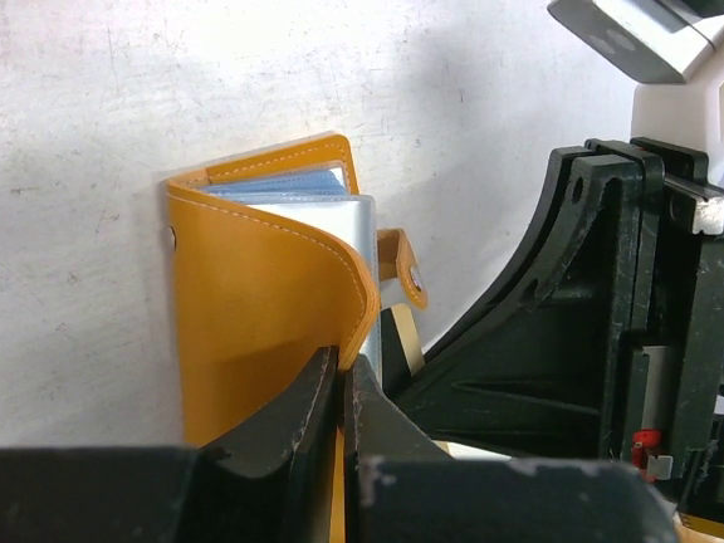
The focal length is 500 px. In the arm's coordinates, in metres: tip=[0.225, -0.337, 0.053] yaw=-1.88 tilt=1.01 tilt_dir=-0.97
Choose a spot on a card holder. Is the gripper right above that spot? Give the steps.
Card holder: pixel (254, 314)
Where the gripper would land: (268, 342)
Error right in the image ≈ -0.022 m
Error up in the image ≈ 0.015 m
Image right, in the arm's axes = (cos(yaw), sin(yaw)) = (cos(-1.88), sin(-1.88)) = (-0.304, -0.953)
Image up, in the arm's axes = (-sin(yaw), cos(yaw)) = (0.953, -0.304)
Move = error right * image right + error up * image up = -0.022 * (-0.304, -0.953) + 0.015 * (0.953, -0.304) = (0.021, 0.016) m
New position = tip + move = (0.225, -0.337) + (0.021, 0.016) = (0.246, -0.321) m
Length of the move = sqrt(0.021^2 + 0.016^2) = 0.026 m
Lined up (within 0.02 m)? 0.026 >= 0.02, so no
